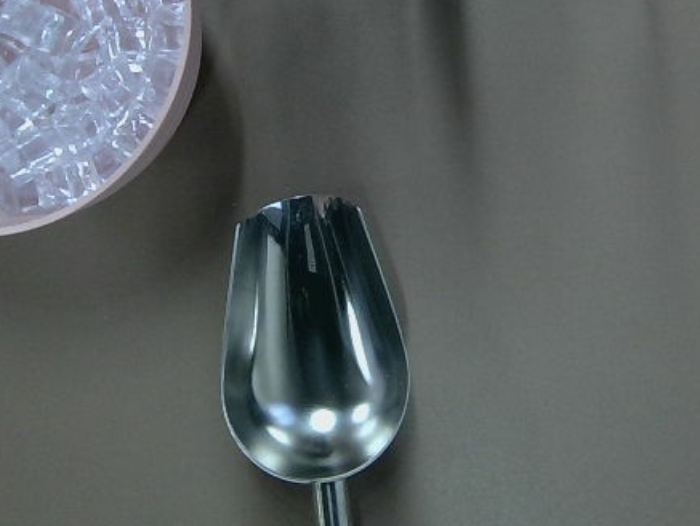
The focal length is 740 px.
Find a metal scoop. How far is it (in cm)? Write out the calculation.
Location: (314, 382)
Endpoints: (314, 196), (314, 494)
Apparent span = 494 − 196 = 298 px
Actual span ≈ 15.4 cm
Distance from the camera = focal length × actual span / apparent span = 740 × 15.4 / 298 = 38.2 cm
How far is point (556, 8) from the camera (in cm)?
42.1
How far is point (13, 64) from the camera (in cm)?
39.0
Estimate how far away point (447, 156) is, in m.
0.420
